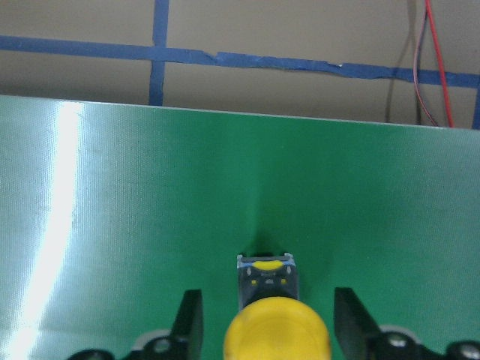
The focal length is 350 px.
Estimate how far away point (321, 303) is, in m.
0.197
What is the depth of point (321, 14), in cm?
24.6
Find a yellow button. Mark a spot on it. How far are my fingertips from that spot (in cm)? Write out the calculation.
Where the fingertips would meet: pixel (267, 305), depth ≈ 16.0 cm
Yellow button: pixel (275, 328), depth ≈ 14.8 cm
Ahead = object depth - fingertip depth = 14.8 - 16.0 = -1.2 cm
Right of the fingertips ≈ 0.3 cm
Down from the fingertips ≈ 0.5 cm
Total distance = sqrt(ahead^2 + right^2 + down^2) = sqrt((-1.2)^2 + 0.3^2 + 0.5^2) = 1.3 cm
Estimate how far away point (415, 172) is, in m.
0.191
